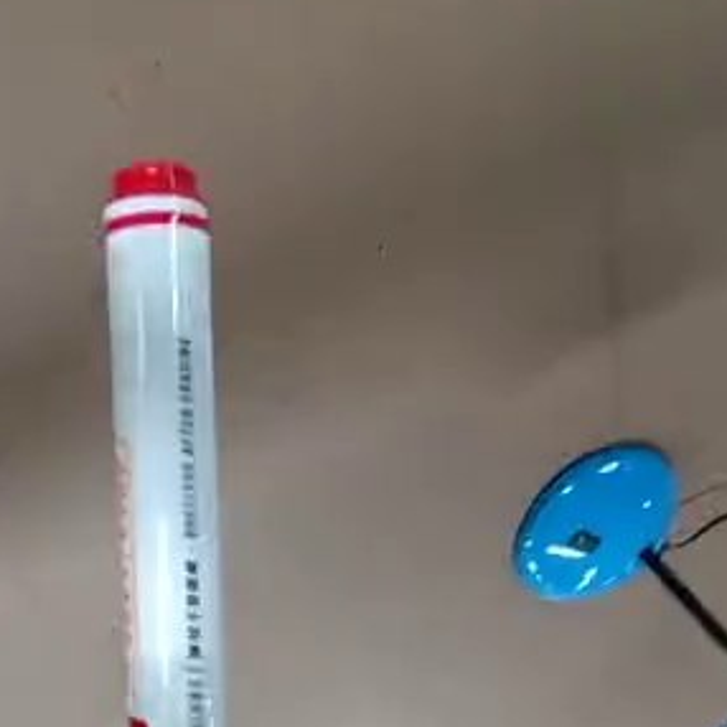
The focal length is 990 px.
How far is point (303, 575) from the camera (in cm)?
69.4
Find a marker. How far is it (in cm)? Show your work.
Position in the image: (156, 219)
Opposite edges: (127, 635), (218, 631)
Span in pixels = √((218 − 127)² + (635 − 631)²) = 91 px
Physical span ≈ 1.3 cm
Depth = focal length × physical span / span in pixels = 990 × 1.3 / 91 = 14.1 cm
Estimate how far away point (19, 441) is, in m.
0.560
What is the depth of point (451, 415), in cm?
65.5
